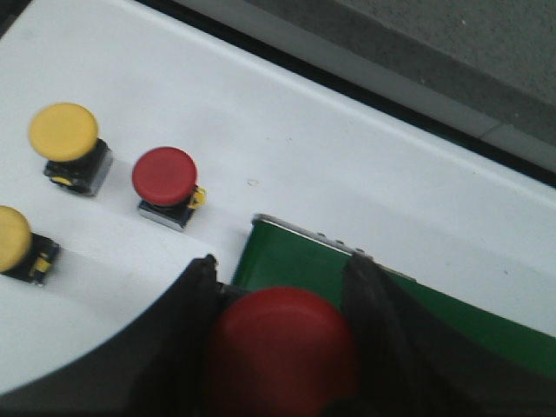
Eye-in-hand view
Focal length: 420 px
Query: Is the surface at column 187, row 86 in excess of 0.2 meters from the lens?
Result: yes
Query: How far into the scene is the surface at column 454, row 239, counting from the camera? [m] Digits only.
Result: 0.375
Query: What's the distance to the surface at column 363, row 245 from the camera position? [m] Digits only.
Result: 0.355
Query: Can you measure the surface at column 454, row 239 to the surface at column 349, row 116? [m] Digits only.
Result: 0.143
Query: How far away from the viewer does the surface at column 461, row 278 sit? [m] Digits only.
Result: 0.364
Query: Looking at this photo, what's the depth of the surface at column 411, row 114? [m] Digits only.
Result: 0.406
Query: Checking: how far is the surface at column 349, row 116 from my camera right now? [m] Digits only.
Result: 0.392
